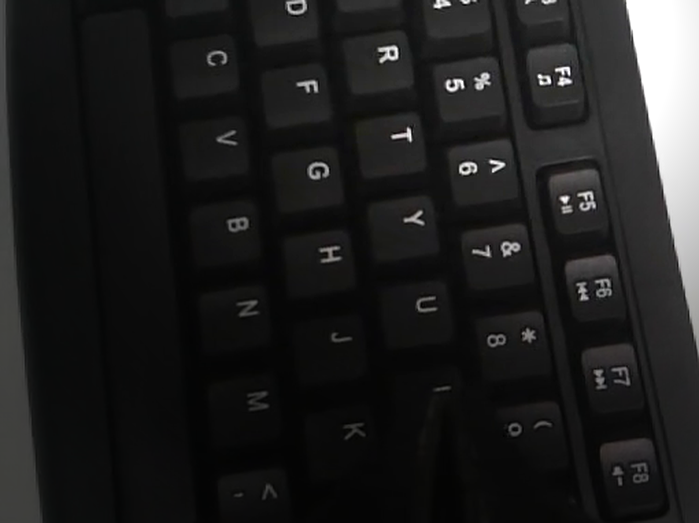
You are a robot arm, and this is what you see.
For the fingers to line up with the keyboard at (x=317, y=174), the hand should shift 0.03 m to the left.
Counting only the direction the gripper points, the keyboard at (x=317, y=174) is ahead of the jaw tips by 0.05 m.
